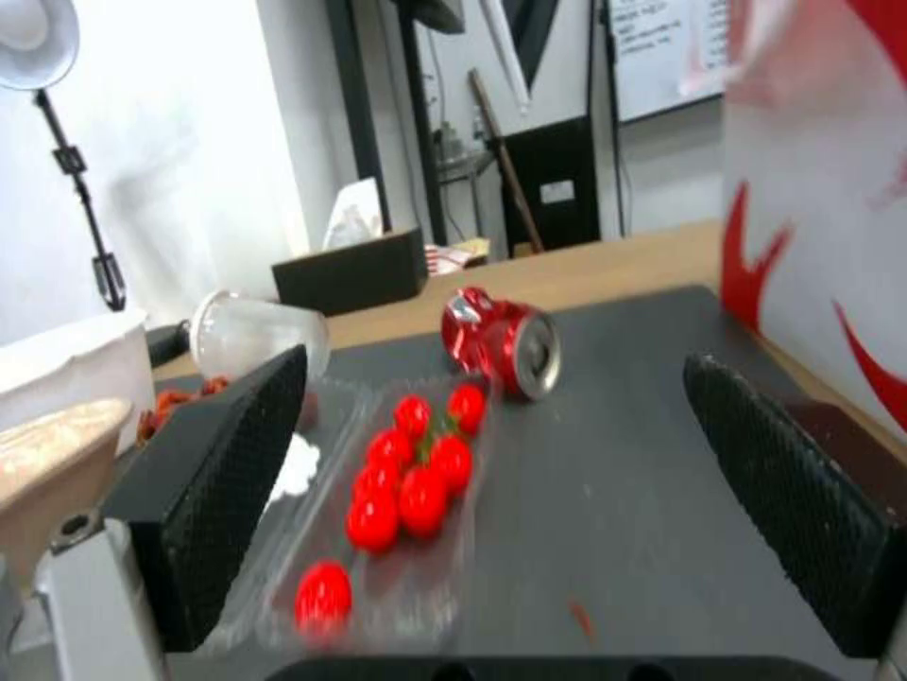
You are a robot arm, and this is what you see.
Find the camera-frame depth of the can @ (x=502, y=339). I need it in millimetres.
It's about 369 mm away.
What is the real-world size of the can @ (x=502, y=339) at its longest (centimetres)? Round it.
Roughly 12 cm.
